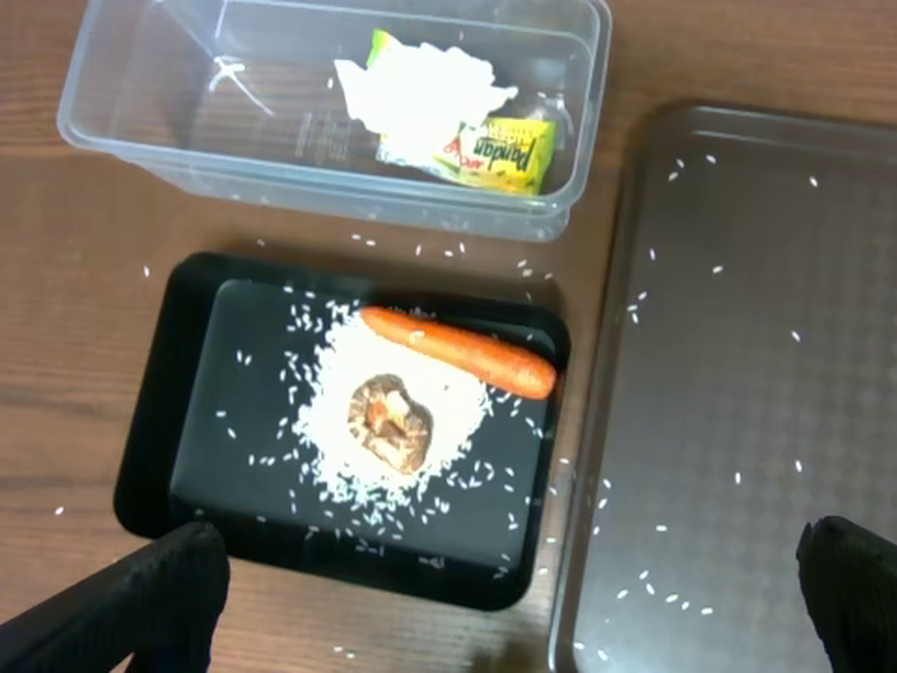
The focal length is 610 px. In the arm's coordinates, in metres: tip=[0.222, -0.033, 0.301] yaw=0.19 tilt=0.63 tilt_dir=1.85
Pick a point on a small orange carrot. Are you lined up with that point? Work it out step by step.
Small orange carrot: pixel (496, 361)
Where the gripper would land, going straight down: (541, 467)
Gap right in the picture ~ -0.029 m
Gap up in the picture ~ 0.067 m
Picture right, in the arm's axes = (cos(yaw), sin(yaw)) = (cos(0.19), sin(0.19)) = (0.982, 0.189)
Picture up, in the arm's axes = (-sin(yaw), cos(yaw)) = (-0.189, 0.982)
Move = gap right * picture right + gap up * picture up = -0.029 * (0.982, 0.189) + 0.067 * (-0.189, 0.982) = (-0.041, 0.060) m
Goal = tip + move = (0.222, -0.033) + (-0.041, 0.060) = (0.181, 0.027) m
Length of the move = sqrt((-0.041)**2 + 0.060**2) = 0.073 m
Lined up (within 0.02 m)? 0.073 >= 0.02, so no
